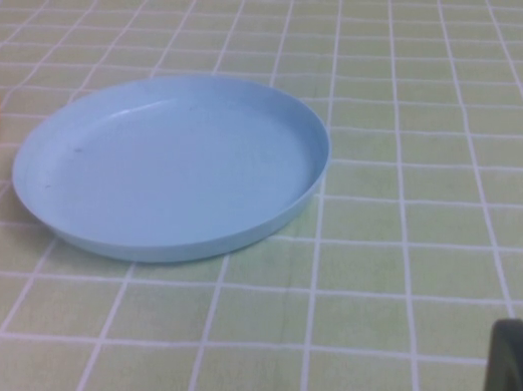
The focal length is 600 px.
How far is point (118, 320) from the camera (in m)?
0.29
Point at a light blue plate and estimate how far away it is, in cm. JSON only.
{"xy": [167, 159], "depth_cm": 38.0}
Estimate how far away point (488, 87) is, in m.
0.46
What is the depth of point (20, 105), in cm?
43.0
